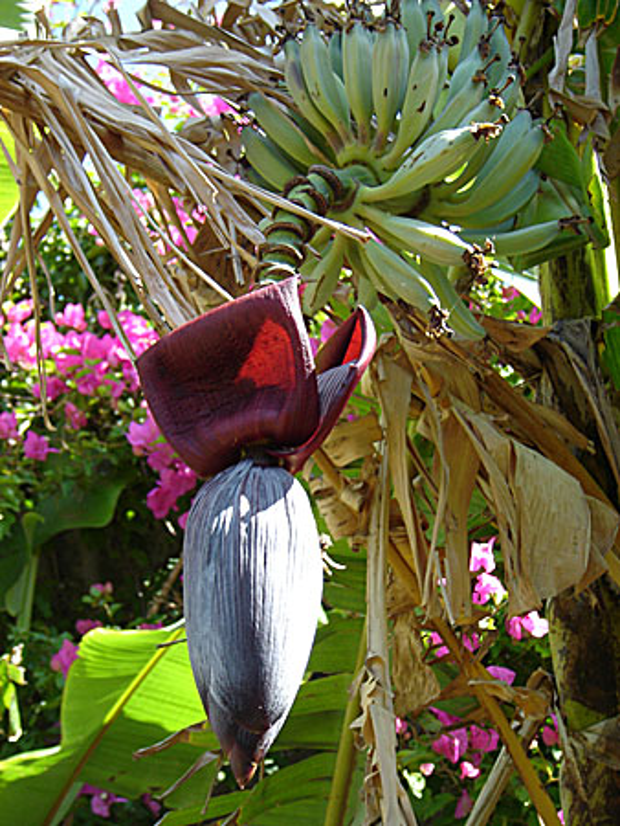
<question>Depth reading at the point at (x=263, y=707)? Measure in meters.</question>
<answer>Estimated at 0.8 m.</answer>
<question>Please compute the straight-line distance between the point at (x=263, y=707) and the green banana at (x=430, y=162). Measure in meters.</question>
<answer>Looks like 0.6 m.</answer>
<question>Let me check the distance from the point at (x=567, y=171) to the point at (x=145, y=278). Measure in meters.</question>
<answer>Roughly 0.6 m.</answer>
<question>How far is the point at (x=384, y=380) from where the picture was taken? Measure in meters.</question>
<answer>Roughly 1.6 m from the viewpoint.</answer>
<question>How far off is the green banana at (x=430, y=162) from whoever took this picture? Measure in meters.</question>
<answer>It's about 1.2 m away.</answer>
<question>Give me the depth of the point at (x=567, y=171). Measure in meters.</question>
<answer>About 1.6 m from the camera.</answer>
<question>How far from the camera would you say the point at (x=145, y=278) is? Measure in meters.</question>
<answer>Estimated at 1.2 m.</answer>
